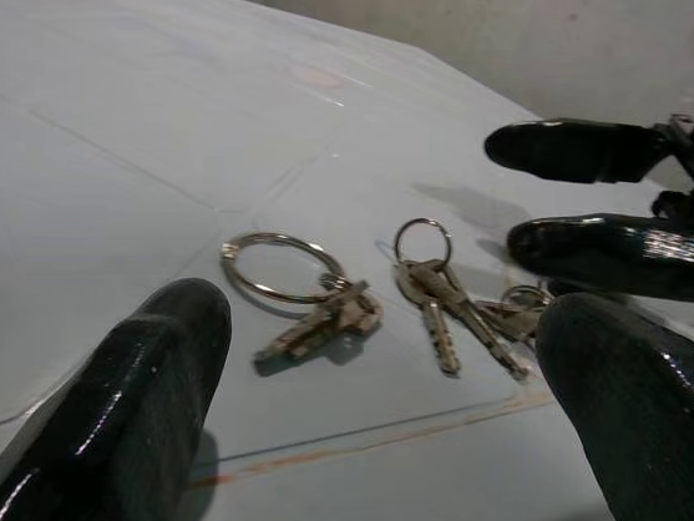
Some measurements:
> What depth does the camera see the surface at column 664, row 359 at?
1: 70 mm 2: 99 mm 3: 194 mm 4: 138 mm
1
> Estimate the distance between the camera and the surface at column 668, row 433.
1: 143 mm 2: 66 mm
2
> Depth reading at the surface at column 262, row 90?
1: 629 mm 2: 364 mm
2
